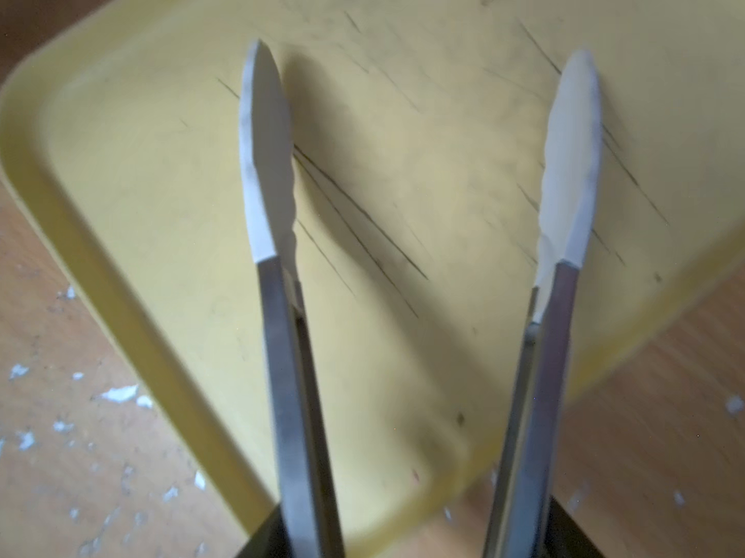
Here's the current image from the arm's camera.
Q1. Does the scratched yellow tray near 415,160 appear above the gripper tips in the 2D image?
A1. yes

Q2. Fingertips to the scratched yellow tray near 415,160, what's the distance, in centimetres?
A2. approx. 11.8cm

